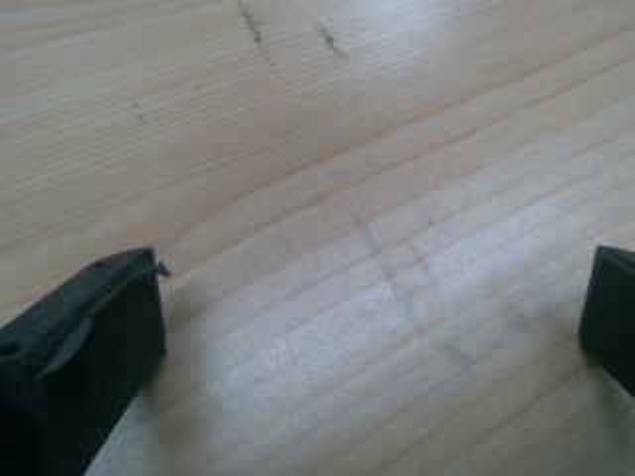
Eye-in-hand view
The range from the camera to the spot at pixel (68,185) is 12 cm.
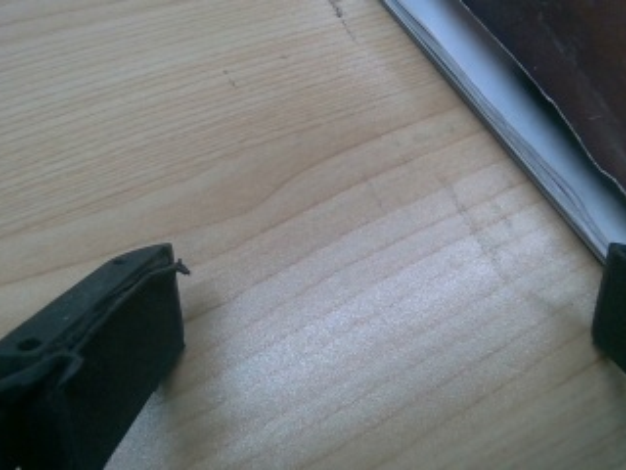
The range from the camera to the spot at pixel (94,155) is 13 cm.
